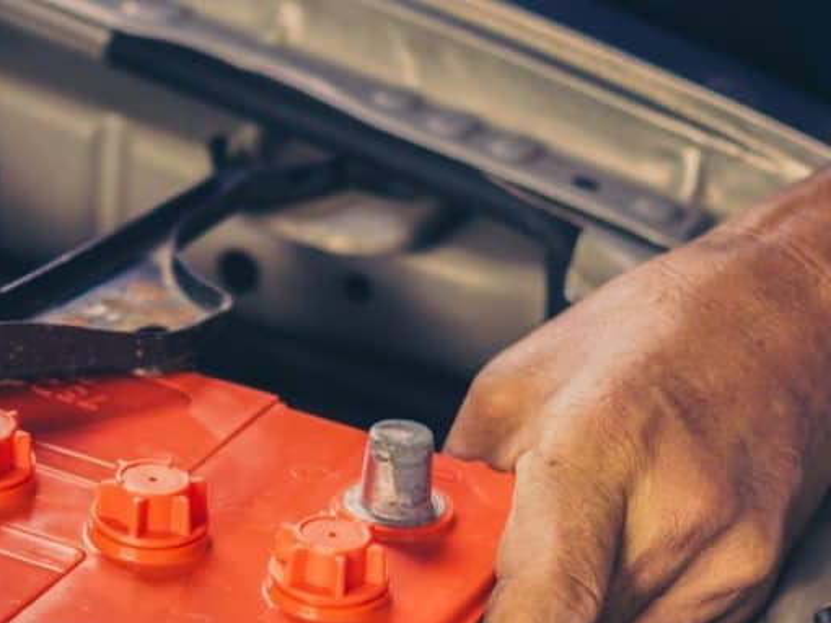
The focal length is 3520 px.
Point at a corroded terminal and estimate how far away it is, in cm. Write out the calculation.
Position in the image: (396, 477)
Edges: (393, 527), (401, 419)
Apparent size = √((401 - 393)² + (527 - 419)²) = 108 px
Physical size ≈ 2.5 cm
Depth = focal length × physical size / apparent size = 3520 × 2.5 / 108 = 81.5 cm
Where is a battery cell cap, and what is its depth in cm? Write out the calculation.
Position in the image: (328, 569)
Edges: (269, 560), (390, 579)
Apparent size = √((390 - 269)² + (579 - 560)²) = 122 px
Physical size ≈ 2.7 cm
Depth = focal length × physical size / apparent size = 3520 × 2.7 / 122 = 77.9 cm
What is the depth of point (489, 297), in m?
0.996
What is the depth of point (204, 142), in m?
1.048
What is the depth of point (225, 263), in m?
1.042
